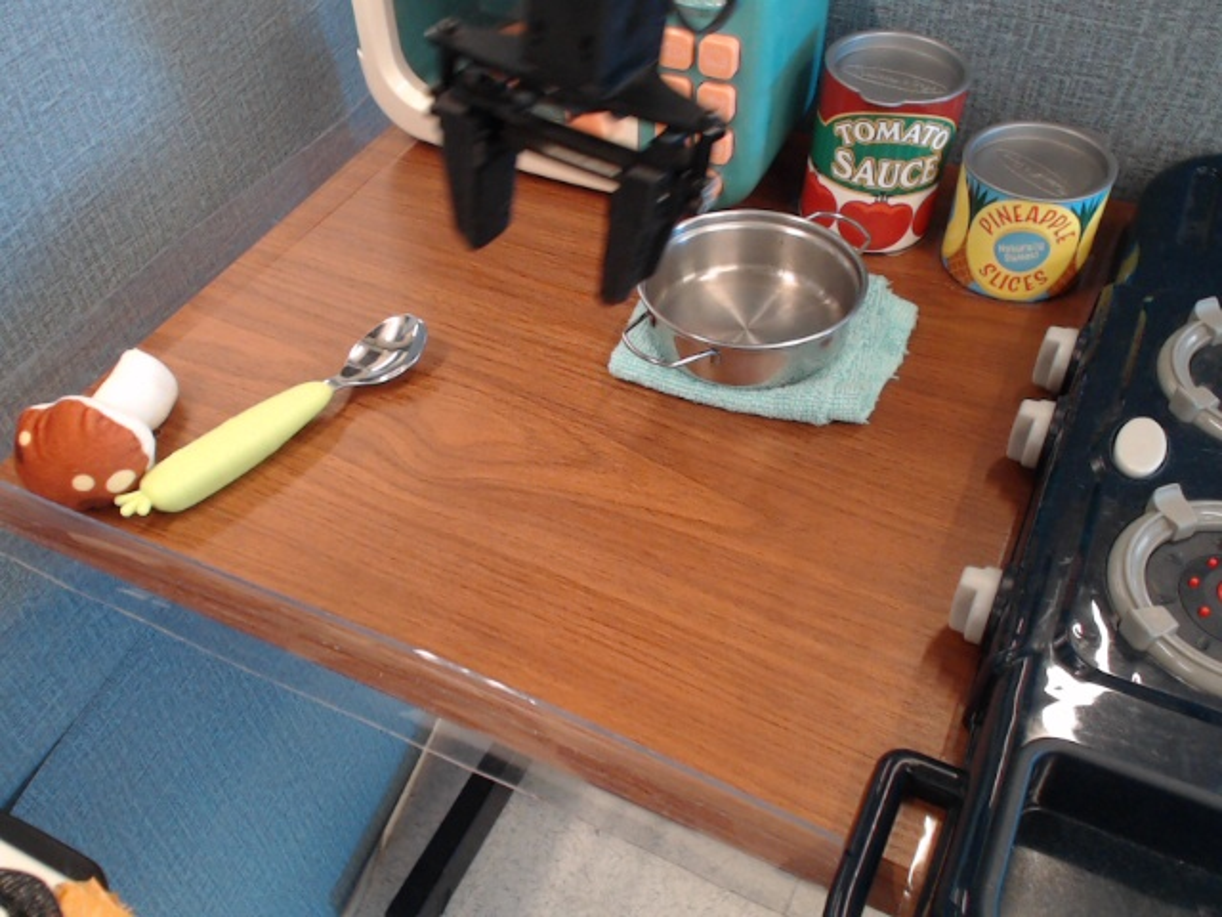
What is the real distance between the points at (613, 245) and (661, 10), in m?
0.073
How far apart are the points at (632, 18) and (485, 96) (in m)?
0.057
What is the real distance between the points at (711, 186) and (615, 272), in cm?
4.2
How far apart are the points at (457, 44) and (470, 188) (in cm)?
4.5
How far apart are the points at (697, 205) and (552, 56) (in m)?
0.061
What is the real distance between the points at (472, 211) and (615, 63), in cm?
7.3
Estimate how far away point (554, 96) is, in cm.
34.7
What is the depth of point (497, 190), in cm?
39.7
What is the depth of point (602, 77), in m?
0.341
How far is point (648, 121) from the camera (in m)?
0.343
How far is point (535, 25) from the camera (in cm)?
34.0
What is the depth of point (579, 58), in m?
0.339
